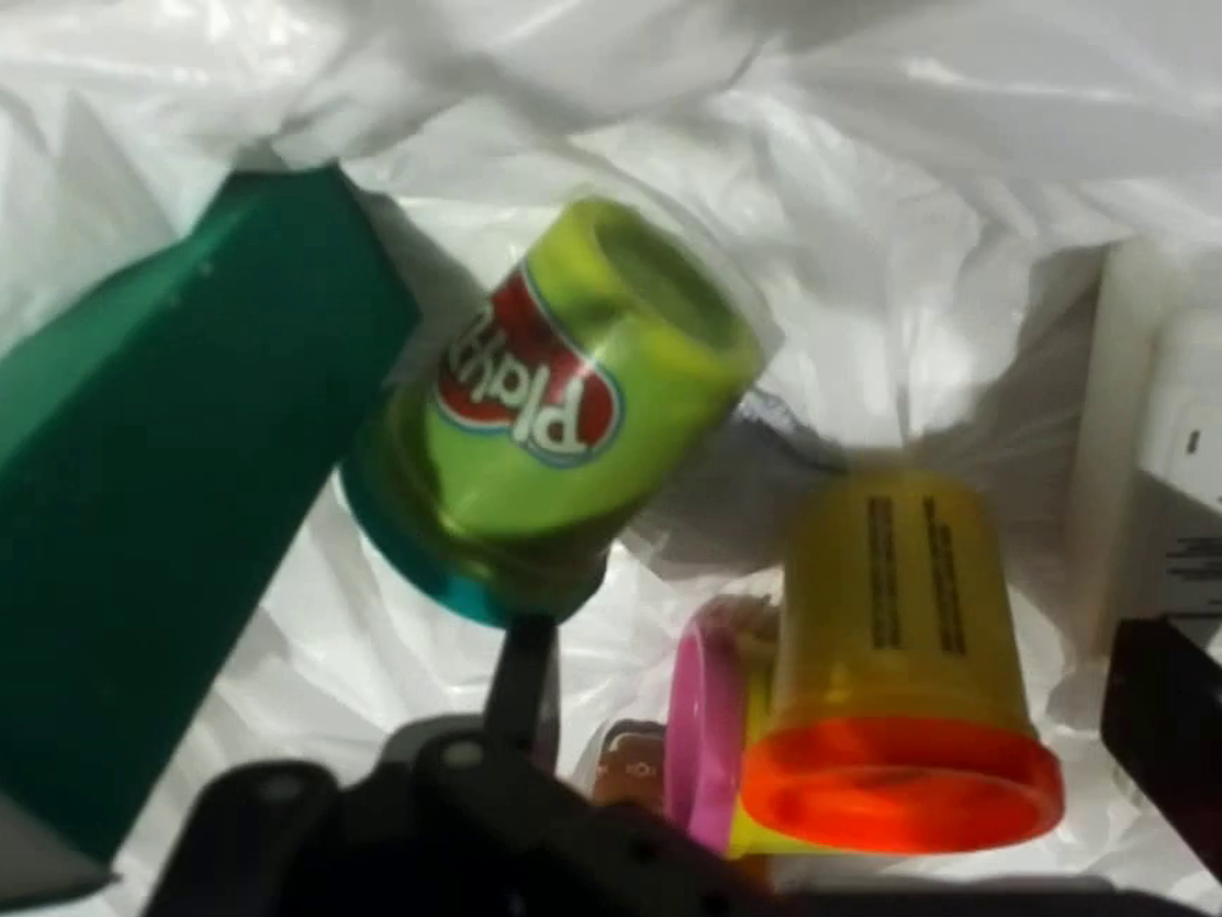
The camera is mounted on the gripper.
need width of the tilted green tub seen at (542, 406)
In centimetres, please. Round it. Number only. 4
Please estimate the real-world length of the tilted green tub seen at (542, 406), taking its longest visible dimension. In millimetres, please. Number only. 66
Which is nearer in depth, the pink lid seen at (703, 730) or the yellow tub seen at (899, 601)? yellow tub
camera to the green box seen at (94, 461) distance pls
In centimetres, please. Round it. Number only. 11
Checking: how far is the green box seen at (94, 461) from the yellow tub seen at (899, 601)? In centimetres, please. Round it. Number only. 12
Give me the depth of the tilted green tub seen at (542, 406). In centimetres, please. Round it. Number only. 15
